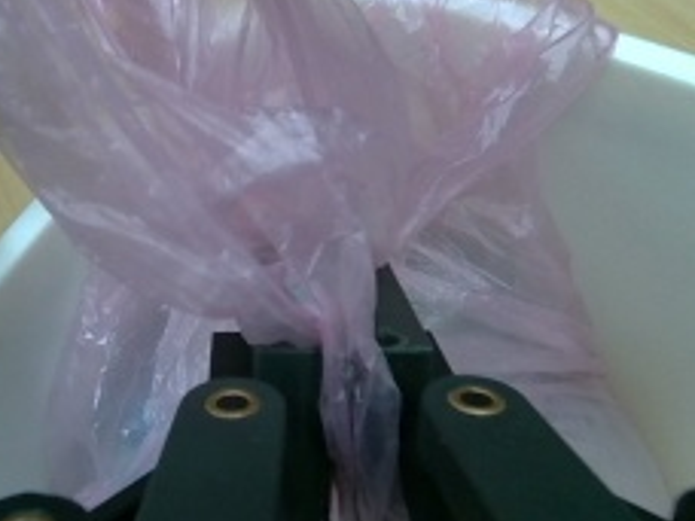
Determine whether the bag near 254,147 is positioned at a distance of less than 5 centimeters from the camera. no
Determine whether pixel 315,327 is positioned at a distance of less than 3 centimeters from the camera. no
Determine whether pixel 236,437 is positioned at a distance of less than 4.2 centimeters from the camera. no
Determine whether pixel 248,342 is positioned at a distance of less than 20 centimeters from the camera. yes
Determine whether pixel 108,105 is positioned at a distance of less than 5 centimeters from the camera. no
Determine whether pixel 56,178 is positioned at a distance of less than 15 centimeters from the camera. yes
